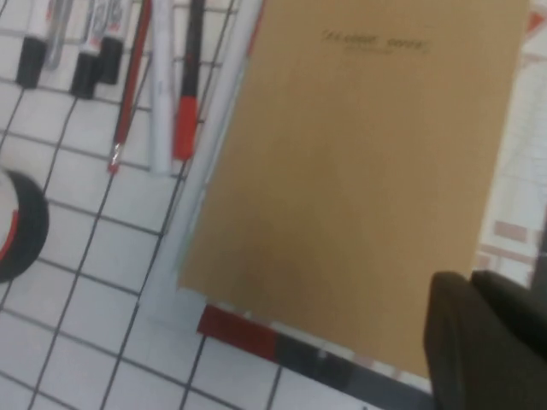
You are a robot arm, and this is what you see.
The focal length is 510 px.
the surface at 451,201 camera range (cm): 25.2
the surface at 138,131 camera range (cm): 34.8
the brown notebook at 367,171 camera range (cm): 26.9
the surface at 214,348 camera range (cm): 29.8
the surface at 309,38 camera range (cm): 29.7
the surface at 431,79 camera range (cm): 26.8
